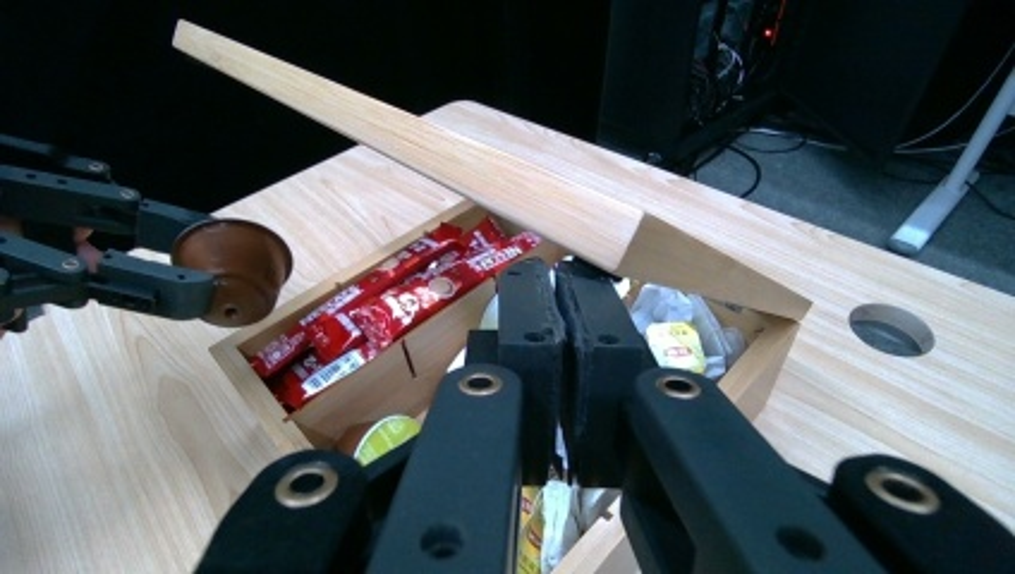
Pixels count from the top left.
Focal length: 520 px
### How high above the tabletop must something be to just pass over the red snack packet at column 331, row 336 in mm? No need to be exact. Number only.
81

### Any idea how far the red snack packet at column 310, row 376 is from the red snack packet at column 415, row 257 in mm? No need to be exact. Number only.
100

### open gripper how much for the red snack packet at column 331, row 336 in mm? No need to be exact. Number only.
24

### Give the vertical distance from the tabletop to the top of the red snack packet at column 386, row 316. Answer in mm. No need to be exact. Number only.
83

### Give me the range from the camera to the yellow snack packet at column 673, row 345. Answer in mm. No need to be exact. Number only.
285

